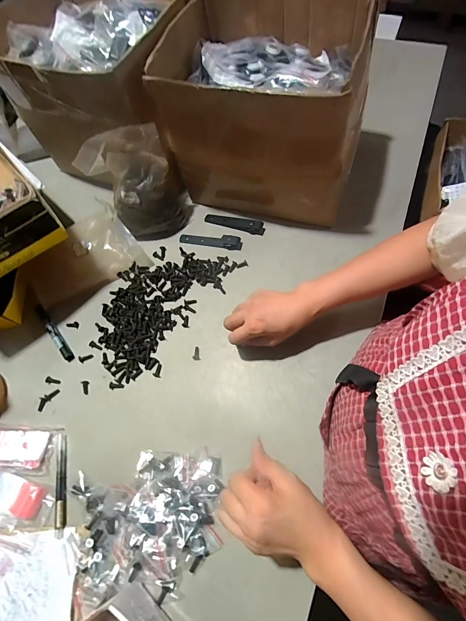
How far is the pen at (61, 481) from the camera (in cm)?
45.3
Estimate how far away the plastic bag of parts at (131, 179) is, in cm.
58.0
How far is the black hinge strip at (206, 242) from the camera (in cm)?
60.8
